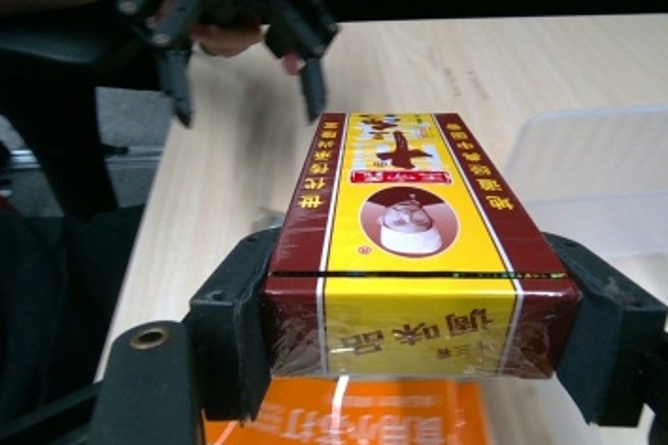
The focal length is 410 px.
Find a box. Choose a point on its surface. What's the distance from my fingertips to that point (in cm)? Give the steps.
Where the fingertips would meet: at (398, 250), depth ≈ 11.2 cm
Box: at (419, 287), depth ≈ 6.9 cm
Forward = object depth − fingertip depth = 6.9 − 11.2 = -4.3 cm
Right of the fingertips ≈ 0.0 cm
Down from the fingertips ≈ 0.4 cm
Total distance = √(forward² + right² + down²) = √((-4.3)² + 0.0² + 0.4²) = 4.3 cm
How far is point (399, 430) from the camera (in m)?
0.175
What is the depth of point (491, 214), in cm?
9.1
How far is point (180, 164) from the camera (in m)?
0.324
